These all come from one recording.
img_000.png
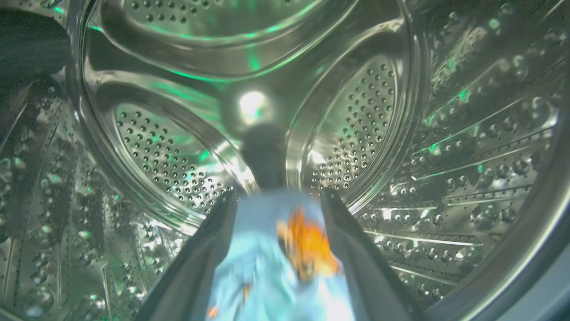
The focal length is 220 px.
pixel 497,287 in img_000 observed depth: 9.8 centimetres
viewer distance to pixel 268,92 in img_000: 29.0 centimetres
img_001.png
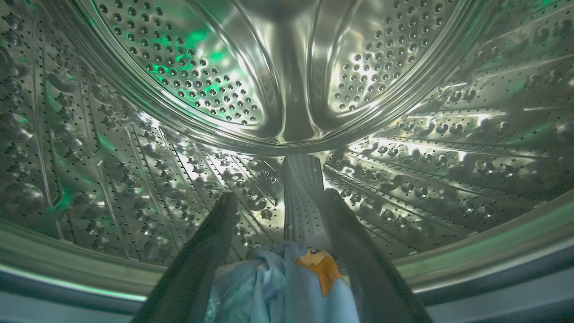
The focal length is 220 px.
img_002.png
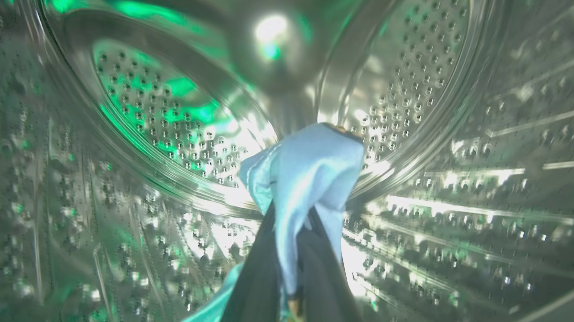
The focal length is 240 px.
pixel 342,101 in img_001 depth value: 30.0 centimetres
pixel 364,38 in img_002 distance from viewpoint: 26.0 centimetres
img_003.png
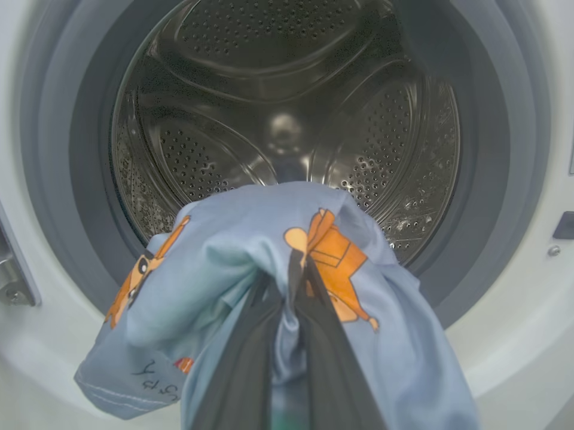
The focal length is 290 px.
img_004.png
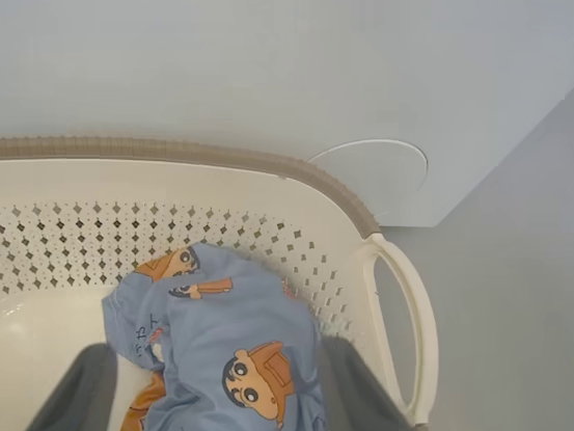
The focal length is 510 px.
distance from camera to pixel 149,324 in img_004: 34.3 centimetres
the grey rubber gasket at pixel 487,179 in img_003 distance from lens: 20.3 centimetres
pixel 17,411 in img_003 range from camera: 22.3 centimetres
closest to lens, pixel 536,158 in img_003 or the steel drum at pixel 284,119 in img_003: pixel 536,158 in img_003
